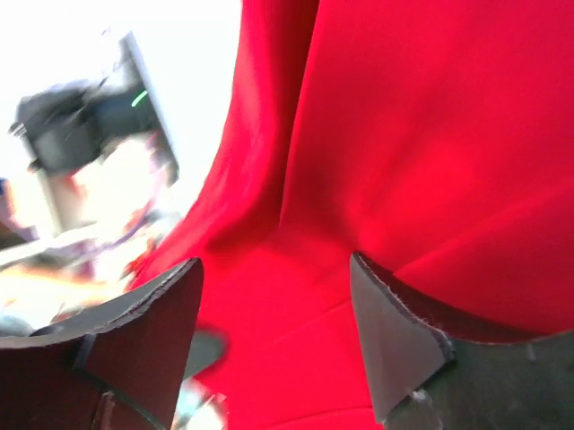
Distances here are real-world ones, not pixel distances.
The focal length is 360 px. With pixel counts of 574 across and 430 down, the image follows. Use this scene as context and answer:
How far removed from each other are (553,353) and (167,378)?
0.099 metres

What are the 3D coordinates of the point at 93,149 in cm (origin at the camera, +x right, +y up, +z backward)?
(-23.4, 7.9, -42.8)

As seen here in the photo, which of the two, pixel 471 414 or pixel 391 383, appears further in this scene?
pixel 391 383

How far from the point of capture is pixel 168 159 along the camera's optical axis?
0.442 meters

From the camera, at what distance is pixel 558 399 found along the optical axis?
1.57 inches

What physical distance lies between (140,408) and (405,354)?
0.066 metres

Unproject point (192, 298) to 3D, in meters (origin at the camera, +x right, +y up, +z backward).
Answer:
(-0.036, -0.031, -0.132)

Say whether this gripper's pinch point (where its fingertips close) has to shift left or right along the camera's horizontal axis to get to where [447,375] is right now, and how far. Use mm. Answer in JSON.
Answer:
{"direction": "right", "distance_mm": 32}

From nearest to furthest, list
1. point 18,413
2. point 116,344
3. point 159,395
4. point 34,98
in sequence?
point 18,413, point 116,344, point 159,395, point 34,98

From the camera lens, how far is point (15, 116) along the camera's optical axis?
0.366 metres

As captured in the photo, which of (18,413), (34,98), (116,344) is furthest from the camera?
(34,98)

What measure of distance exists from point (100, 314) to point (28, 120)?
384 millimetres

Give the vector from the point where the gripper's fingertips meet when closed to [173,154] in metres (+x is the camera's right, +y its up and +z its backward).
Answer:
(-0.131, 0.091, -0.275)

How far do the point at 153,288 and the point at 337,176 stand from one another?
0.083 m

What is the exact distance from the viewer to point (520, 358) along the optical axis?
44 millimetres

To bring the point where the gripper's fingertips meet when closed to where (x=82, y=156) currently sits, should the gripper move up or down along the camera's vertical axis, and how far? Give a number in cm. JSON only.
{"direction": "up", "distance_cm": 8.8}

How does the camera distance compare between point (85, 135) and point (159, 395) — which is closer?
point (159, 395)

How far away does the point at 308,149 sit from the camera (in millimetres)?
147

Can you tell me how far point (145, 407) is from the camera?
9.0 cm

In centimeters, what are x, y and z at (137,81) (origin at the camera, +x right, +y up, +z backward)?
(-18.4, 16.3, -43.4)

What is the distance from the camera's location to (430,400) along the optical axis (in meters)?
0.067

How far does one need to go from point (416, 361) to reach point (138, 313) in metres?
0.065

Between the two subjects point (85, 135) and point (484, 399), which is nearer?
point (484, 399)

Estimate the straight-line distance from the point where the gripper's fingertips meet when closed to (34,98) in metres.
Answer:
0.373

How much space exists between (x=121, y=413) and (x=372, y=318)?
74 millimetres

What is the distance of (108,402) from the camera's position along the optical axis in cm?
7.3

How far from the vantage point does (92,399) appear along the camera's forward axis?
2.64 inches
